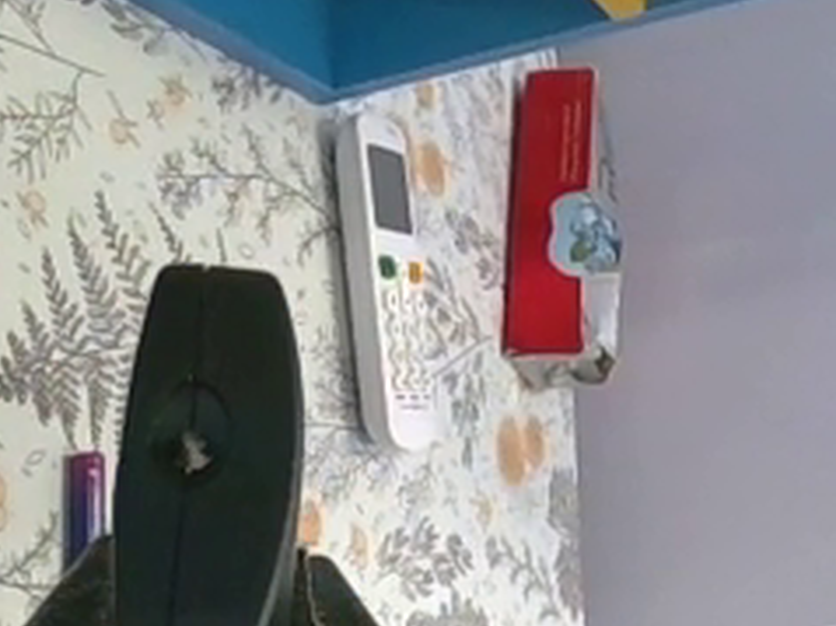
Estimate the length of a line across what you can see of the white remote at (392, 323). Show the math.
True span: about 14.1 cm
Opposite edges: (374, 122), (404, 449)
Span in the image = sqrt((404 - 374)^2 + (449 - 122)^2) = 328 px
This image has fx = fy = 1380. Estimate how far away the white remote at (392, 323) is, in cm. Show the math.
Distance = focal length * true span / span in the image = 1380 * 14.1 / 328 = 59.3 cm
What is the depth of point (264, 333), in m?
0.105
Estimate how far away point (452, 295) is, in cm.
69.3
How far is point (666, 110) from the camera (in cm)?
89.9
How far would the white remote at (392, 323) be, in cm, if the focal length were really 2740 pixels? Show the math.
Distance = focal length * true span / span in the image = 2740 * 14.1 / 328 = 117.8 cm
